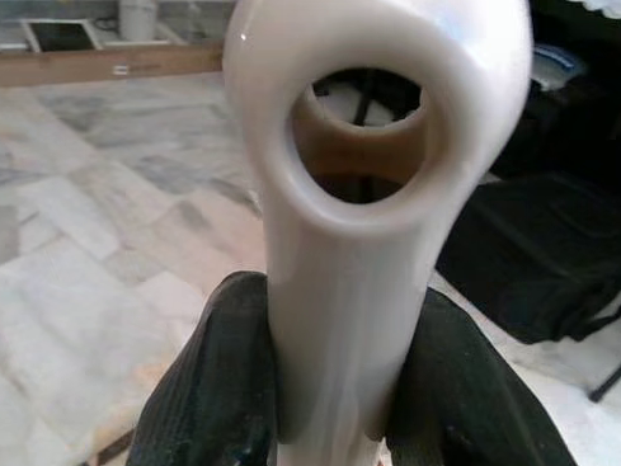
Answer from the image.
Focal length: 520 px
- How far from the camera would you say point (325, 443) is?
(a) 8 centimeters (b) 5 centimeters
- a
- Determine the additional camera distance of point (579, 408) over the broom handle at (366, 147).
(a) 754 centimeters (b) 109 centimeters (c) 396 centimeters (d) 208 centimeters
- b
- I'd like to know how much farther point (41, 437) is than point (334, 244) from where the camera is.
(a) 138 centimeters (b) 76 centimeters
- b
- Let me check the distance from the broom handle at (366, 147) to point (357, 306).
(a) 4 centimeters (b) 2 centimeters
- b
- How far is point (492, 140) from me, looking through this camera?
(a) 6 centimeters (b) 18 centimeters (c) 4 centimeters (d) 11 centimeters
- a
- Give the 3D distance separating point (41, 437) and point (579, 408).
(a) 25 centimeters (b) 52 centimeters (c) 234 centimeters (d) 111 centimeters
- d
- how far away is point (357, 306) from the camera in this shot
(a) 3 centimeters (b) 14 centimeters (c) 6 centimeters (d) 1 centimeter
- c
